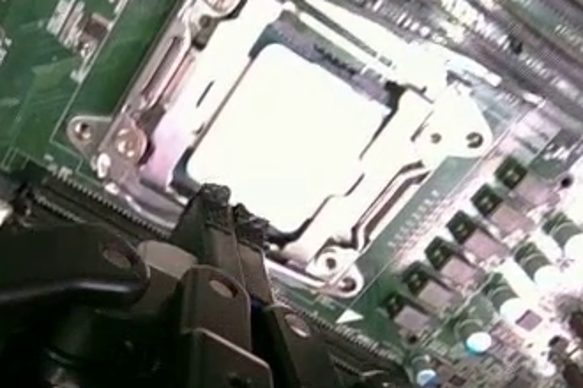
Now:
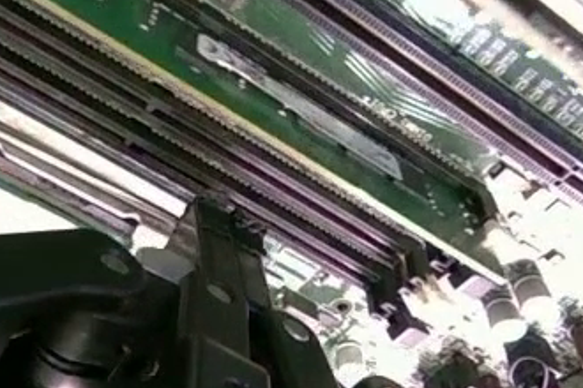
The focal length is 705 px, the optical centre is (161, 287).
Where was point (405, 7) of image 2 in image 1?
out of view
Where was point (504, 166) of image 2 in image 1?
out of view
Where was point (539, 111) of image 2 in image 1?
out of view
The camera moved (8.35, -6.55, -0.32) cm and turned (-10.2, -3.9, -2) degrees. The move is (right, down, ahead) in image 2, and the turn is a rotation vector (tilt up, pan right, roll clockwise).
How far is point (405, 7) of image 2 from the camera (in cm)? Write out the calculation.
In image 1: out of view, so can't triangulate
Depth ≈ 13.4 cm
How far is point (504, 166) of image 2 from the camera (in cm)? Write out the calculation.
In image 1: out of view, so can't triangulate
Depth ≈ 15.3 cm
